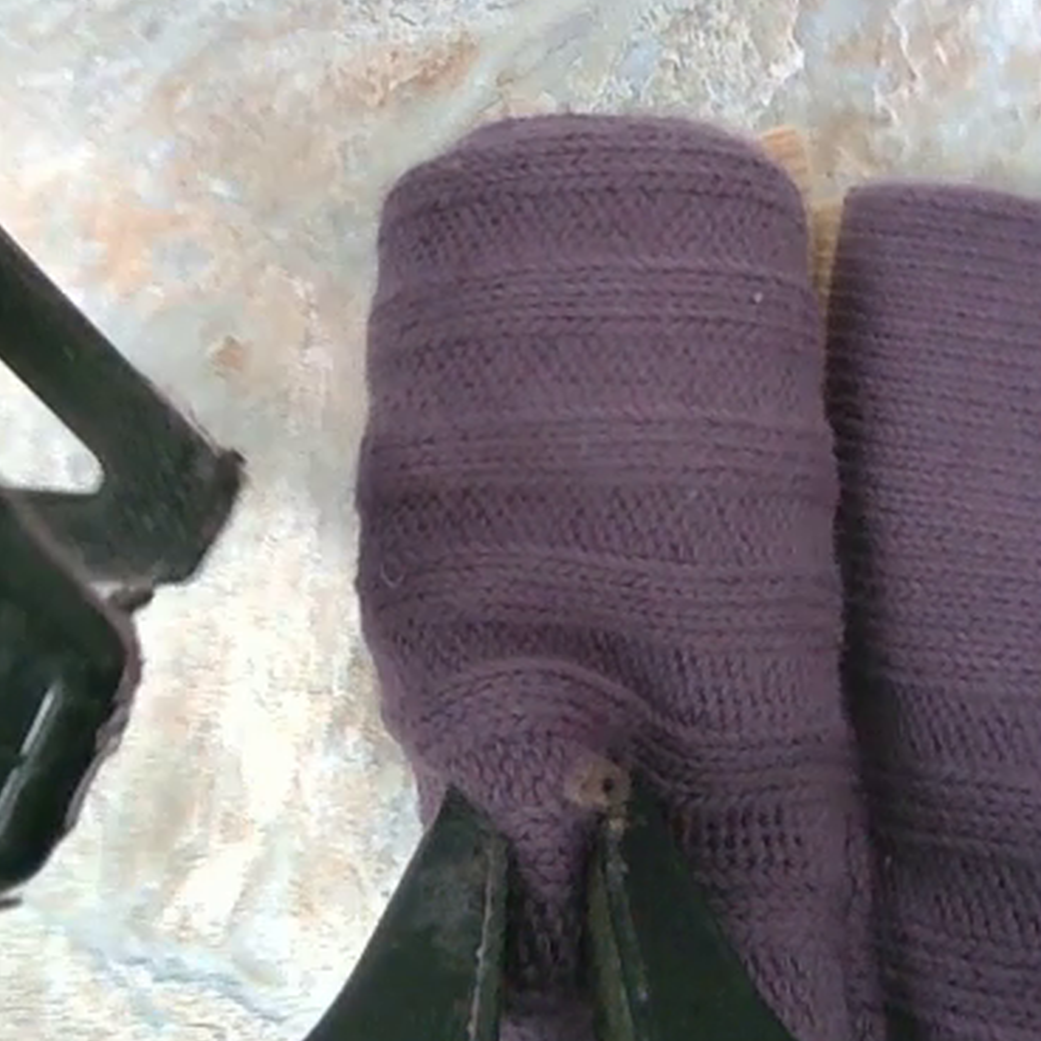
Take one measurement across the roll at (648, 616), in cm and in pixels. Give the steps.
Real size: about 4.2 cm
Edges: (367, 640), (842, 600)
Size in the image = sqrt((842 - 367)^2 + (640 - 600)^2) = 477 px
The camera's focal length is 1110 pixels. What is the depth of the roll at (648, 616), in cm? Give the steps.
Distance = focal length * real size / size in the image = 1110 * 4.2 / 477 = 9.8 cm
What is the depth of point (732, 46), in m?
0.16
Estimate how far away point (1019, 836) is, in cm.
8.9
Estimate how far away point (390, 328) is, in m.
0.11
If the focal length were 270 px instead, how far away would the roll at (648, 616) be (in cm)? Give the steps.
Distance = focal length * real size / size in the image = 270 * 4.2 / 477 = 2.4 cm
